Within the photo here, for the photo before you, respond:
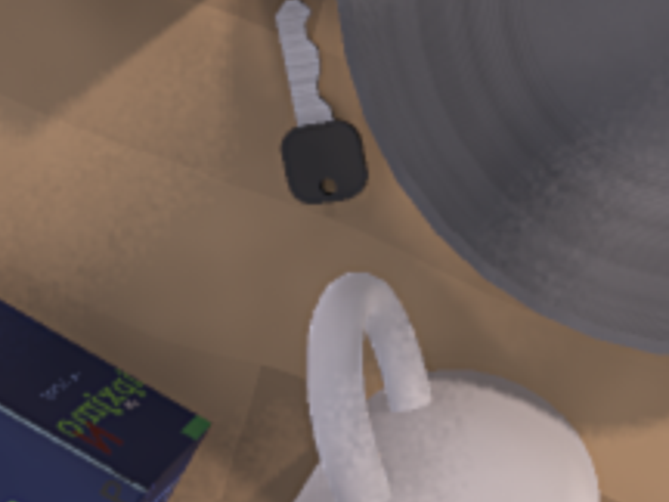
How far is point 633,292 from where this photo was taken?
21.1 cm

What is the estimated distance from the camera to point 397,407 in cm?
22.7

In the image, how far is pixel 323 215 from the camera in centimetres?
24.9

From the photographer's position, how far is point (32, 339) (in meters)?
0.26

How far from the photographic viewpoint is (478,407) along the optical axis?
0.23 metres

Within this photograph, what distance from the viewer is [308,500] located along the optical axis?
0.20 m

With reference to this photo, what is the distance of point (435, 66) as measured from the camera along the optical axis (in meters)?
0.22

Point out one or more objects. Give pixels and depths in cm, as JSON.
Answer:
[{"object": "key", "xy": [317, 125], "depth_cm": 24.1}]

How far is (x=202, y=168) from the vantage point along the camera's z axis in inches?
10.01
